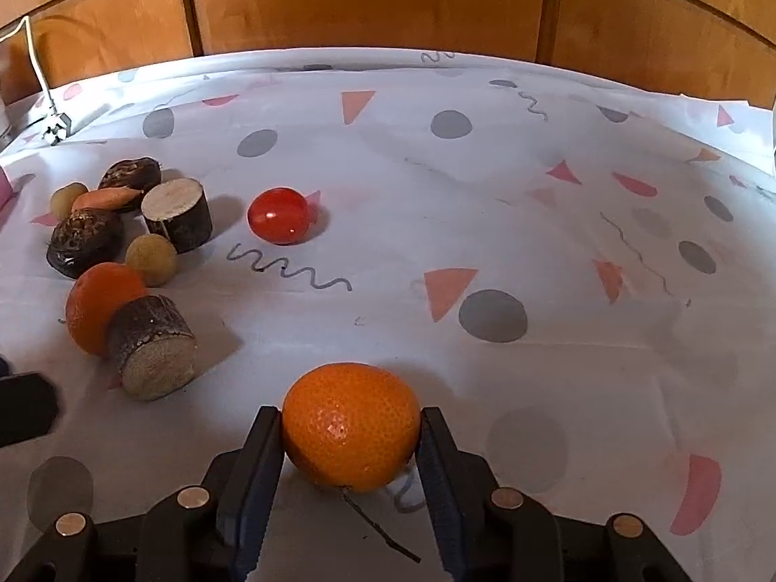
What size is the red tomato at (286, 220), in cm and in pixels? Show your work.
Real size: about 3.3 cm
Opposite edges: (254, 199), (308, 234)
Size in pixels = sqrt((308 - 254)^2 + (234 - 199)^2) = 64 px
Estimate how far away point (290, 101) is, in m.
0.287
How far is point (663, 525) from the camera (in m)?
0.100
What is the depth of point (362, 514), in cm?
11.6
